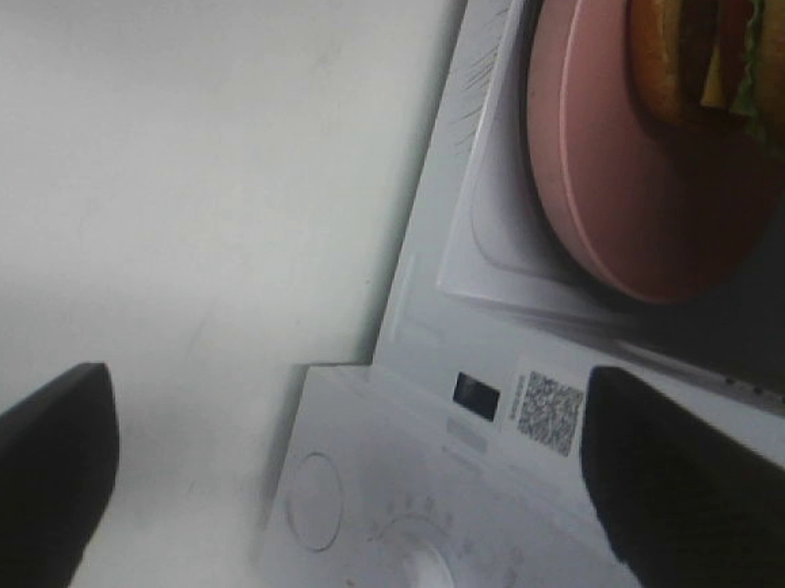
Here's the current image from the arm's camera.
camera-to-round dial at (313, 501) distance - 28.0 cm
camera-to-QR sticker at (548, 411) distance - 20.2 cm
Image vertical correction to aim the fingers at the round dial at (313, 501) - down
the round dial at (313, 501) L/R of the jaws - left
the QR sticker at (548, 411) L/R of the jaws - right
